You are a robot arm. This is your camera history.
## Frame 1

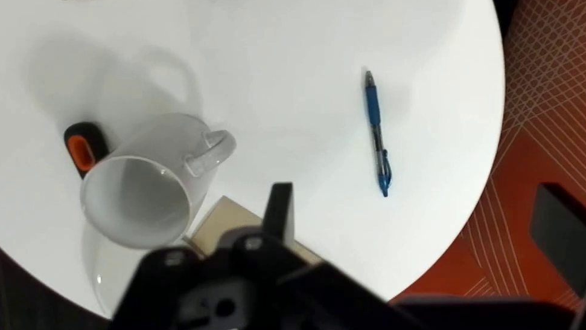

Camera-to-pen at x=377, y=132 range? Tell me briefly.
Its depth is about 18.1 inches.
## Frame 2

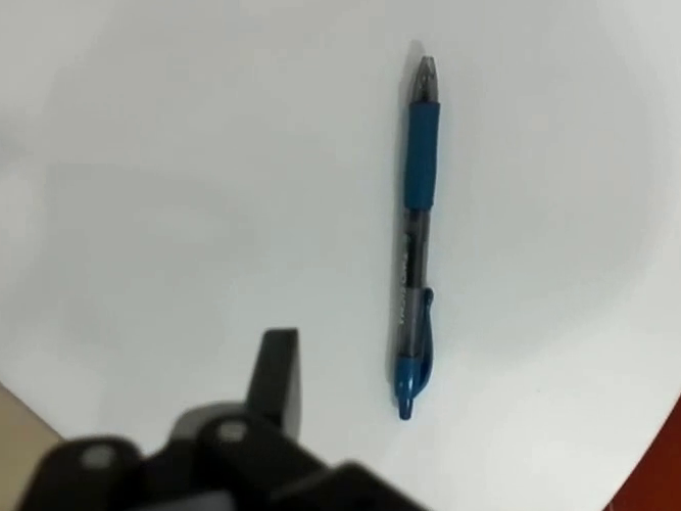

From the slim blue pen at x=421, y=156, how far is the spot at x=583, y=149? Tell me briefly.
2.6 inches
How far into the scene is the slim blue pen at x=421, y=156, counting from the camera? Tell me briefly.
Roughly 10.8 inches.
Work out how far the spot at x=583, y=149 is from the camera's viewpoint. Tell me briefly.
I'd estimate 11.3 inches.
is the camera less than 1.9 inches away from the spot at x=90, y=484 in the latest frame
No
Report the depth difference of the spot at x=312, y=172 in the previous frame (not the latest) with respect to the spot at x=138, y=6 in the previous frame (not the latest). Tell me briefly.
2.8 inches behind.
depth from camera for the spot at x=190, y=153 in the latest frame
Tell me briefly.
About 10.9 inches from the camera.
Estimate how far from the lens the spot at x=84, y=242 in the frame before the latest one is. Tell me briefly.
It's roughly 21.1 inches from the lens.
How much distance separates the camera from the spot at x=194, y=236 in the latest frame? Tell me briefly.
It's about 11.3 inches away.
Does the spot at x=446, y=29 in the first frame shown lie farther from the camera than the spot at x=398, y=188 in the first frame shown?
No
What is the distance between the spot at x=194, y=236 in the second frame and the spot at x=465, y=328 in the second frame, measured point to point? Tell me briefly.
Around 4.5 inches, point to point.
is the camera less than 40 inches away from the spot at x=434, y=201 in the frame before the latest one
Yes
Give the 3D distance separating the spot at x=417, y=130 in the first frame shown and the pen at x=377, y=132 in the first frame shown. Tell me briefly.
My estimate is 1.8 inches.
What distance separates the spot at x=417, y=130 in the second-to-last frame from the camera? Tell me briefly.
Close to 18.2 inches.
